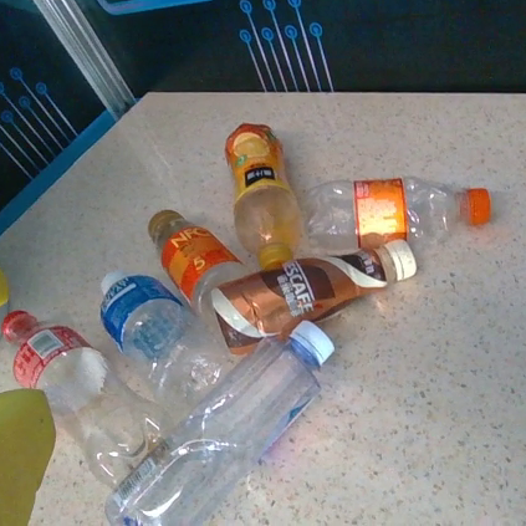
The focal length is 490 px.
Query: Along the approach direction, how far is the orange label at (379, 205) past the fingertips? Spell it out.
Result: twelve inches
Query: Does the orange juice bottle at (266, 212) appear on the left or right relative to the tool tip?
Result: left
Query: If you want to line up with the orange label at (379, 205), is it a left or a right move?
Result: right
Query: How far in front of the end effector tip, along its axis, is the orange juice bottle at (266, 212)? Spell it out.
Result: thirteen inches
